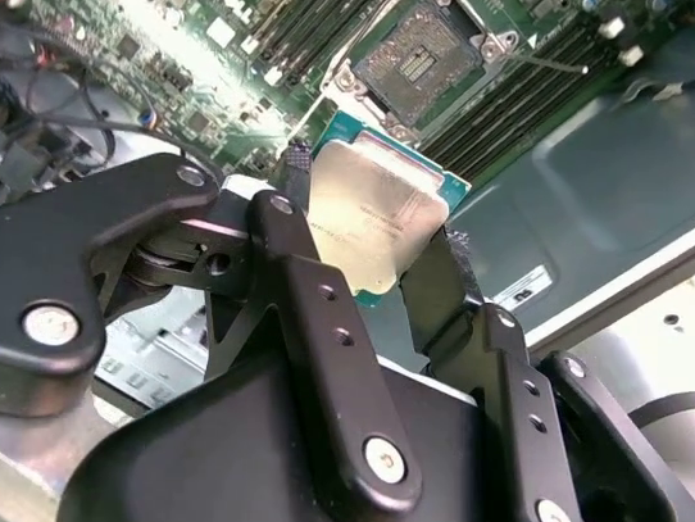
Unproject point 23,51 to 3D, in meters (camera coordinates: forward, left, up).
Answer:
(0.293, 0.195, 0.126)

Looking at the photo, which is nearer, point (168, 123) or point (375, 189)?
point (375, 189)

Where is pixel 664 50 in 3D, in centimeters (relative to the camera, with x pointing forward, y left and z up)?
(28.8, -17.9, 11.8)

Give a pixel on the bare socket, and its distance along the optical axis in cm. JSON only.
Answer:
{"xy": [416, 62], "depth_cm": 29.9}

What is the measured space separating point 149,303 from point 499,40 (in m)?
0.266

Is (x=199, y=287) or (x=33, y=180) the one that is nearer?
(x=199, y=287)

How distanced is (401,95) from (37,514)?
292 millimetres

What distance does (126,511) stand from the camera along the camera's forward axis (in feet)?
0.164

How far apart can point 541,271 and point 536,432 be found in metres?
0.183

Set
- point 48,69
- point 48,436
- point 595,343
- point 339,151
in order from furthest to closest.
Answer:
1. point 595,343
2. point 48,69
3. point 339,151
4. point 48,436

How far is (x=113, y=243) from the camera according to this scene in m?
0.080

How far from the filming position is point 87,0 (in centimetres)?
28.3

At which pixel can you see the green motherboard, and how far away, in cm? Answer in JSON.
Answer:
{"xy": [189, 86], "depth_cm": 30.9}

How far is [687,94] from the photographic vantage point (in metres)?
0.257

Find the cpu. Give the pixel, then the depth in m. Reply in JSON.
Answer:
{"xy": [376, 222], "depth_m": 0.149}

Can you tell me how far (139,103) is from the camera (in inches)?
12.41

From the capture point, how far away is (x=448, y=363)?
0.120m

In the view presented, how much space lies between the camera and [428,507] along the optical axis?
0.068 m

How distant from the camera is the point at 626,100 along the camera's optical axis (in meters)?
0.290

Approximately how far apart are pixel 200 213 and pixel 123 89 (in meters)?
0.256
